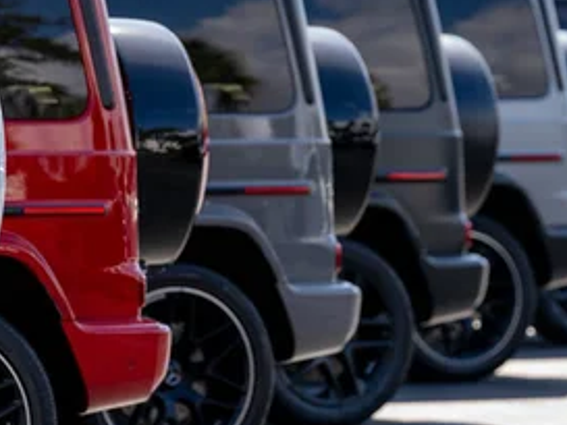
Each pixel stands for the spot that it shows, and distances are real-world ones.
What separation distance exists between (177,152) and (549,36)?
5794 millimetres

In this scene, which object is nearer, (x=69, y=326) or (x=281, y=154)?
(x=69, y=326)

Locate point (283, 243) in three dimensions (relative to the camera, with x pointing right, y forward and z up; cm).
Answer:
(0, 1167, -12)

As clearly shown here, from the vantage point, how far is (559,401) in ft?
47.1

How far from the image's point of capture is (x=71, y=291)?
31.7 feet

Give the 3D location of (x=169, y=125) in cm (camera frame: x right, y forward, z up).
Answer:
(-38, 1017, 29)

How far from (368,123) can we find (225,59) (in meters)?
0.94

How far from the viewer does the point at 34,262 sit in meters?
9.63

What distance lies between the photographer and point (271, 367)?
431 inches

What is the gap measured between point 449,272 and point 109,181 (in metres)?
3.89

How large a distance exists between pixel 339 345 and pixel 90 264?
7.44 feet

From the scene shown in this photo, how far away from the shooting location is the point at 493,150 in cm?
1400

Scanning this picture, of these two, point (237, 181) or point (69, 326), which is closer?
point (69, 326)

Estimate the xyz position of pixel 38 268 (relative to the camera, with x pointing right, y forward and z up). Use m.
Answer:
(-0.76, 9.63, -0.17)

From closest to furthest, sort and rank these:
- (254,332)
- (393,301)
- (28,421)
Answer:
(28,421), (254,332), (393,301)

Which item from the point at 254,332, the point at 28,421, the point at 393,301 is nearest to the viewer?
the point at 28,421

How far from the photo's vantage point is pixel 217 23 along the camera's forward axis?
456 inches

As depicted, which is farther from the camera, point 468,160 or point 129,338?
point 468,160

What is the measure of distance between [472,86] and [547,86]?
1.90 m

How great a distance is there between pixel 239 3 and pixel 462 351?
4.09 m

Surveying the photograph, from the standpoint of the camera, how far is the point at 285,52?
1169cm

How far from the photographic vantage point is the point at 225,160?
11598mm

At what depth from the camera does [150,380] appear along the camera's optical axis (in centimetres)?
975
